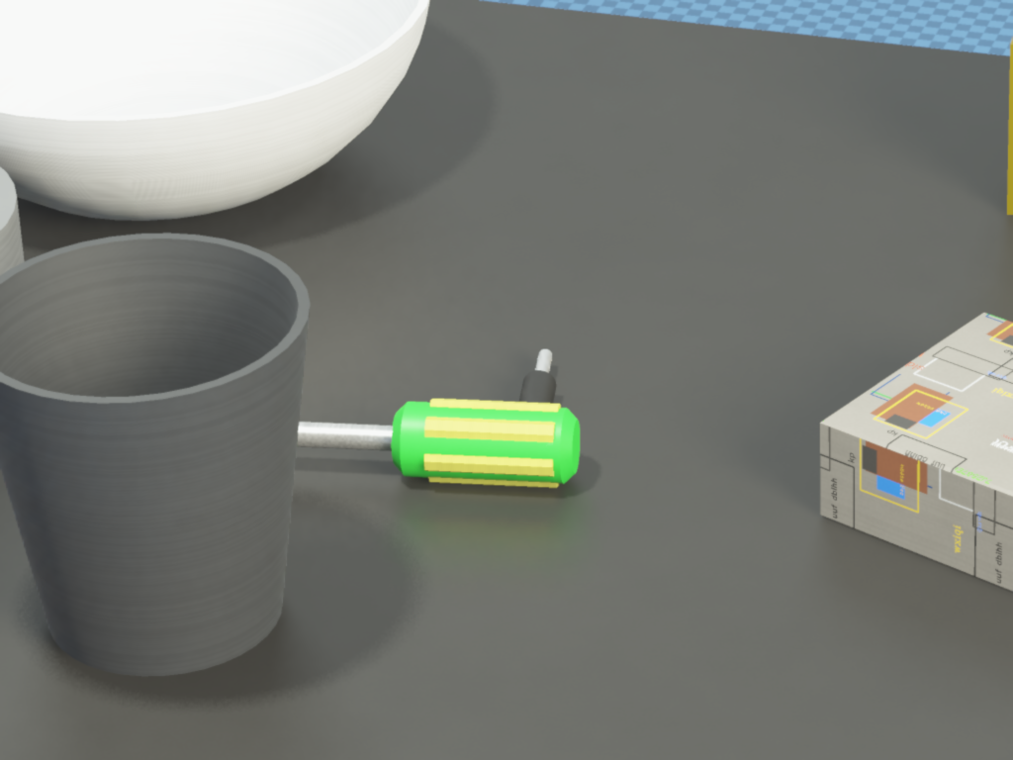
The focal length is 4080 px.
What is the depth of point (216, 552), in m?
1.05
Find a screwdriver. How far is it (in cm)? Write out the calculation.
Position in the image: (467, 441)
Edges: (436, 481), (440, 398)
Apparent size = sqrt((440 - 436)^2 + (481 - 398)^2) = 83 px
Actual size: about 2.3 cm
Distance = focal length * actual size / apparent size = 4080 * 2.3 / 83 = 113.1 cm
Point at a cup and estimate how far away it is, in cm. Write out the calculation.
Position in the image: (153, 475)
Edges: (154, 234), (154, 675)
Apparent size = 675 - 234 = 441 px
Actual size: about 11.8 cm
Distance = focal length * actual size / apparent size = 4080 * 11.8 / 441 = 109.2 cm
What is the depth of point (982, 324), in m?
1.15
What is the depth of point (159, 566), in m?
1.05
